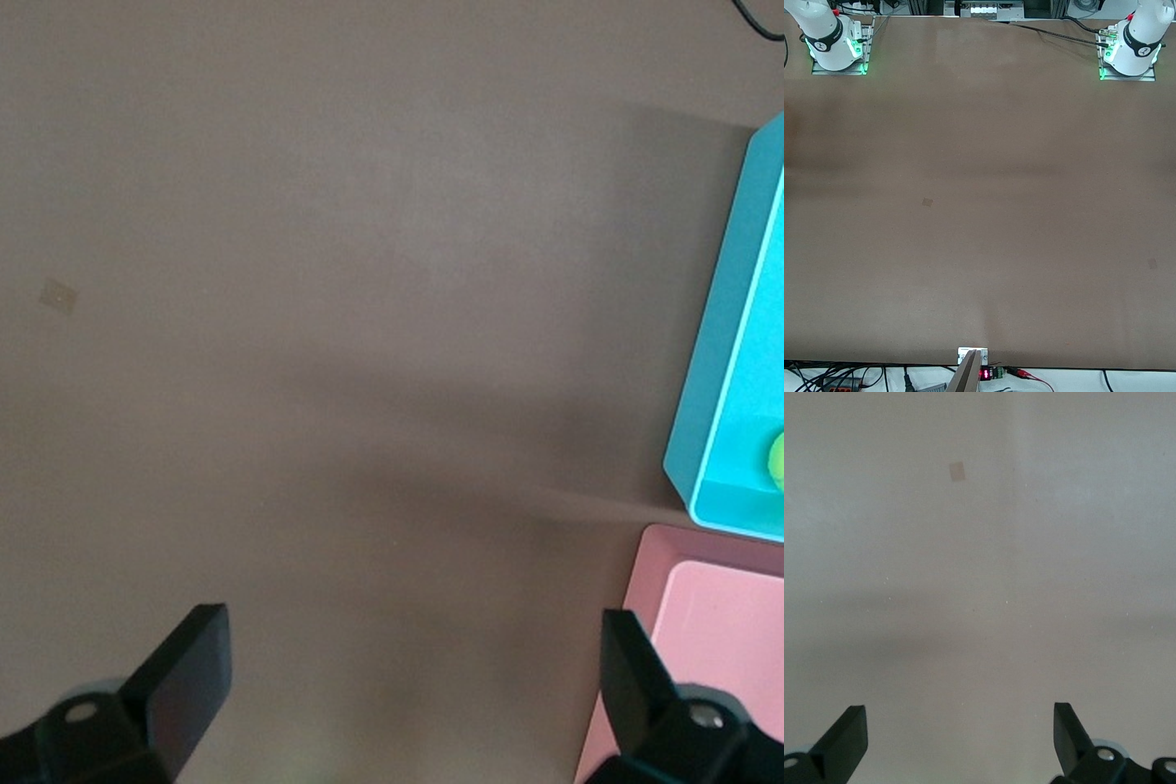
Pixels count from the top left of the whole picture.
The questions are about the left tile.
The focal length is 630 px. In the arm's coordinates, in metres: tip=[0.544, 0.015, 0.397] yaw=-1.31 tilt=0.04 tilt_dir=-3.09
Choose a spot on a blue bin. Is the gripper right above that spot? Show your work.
Blue bin: at (722, 376)
Spot straight below the gripper: (450, 390)
Error right in the picture ≈ 0.202 m
Error up in the picture ≈ 0.023 m
Picture right, in the arm's axes = (cos(yaw), sin(yaw)) = (cos(-1.31), sin(-1.31)) = (0.258, -0.966)
Picture up, in the arm's axes = (-sin(yaw), cos(yaw)) = (0.966, 0.258)
Move = error right · picture right + error up · picture up = 0.202 · (0.258, -0.966) + 0.023 · (0.966, 0.258) = (0.074, -0.189) m
Goal = tip + move = (0.544, 0.015) + (0.074, -0.189) = (0.618, -0.174) m
Distance to move = √(0.074² + (-0.189)²) = 0.203 m
Lined up (within 0.02 m)? 0.203 ≥ 0.02, so no
